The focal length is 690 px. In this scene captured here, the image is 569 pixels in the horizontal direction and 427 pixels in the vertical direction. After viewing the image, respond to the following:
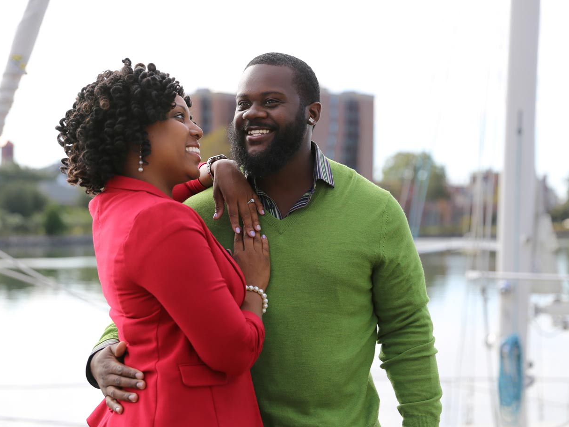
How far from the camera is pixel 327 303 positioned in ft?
4.38

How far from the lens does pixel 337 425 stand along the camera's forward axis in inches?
52.3

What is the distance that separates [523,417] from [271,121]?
283cm

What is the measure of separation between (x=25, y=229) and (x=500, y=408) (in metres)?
20.9

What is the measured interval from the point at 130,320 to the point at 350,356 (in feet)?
1.52

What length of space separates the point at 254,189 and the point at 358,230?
237 mm

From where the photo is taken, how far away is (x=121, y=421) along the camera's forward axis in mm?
1133

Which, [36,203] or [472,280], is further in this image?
[36,203]

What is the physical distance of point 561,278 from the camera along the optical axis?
3338mm

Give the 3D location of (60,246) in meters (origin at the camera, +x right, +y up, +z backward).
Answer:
(-7.15, -1.05, -21.84)

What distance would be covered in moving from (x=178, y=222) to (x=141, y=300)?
0.45 ft

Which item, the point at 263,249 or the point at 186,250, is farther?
the point at 263,249

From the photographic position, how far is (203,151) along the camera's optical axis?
25562 mm

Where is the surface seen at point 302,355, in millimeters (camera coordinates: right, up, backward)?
(36, -275, -1325)

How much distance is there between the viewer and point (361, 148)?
30.1 m

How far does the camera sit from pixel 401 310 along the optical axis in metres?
1.40

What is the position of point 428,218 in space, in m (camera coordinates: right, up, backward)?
(6.57, -0.24, -31.20)

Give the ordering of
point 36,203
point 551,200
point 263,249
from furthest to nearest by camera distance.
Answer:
point 36,203, point 551,200, point 263,249

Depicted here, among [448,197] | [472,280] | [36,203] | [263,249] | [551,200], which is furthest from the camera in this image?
[448,197]

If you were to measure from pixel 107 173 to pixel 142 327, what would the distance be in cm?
27

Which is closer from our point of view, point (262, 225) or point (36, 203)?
point (262, 225)

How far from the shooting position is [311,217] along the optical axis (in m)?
1.38

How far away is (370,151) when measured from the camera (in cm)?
3030
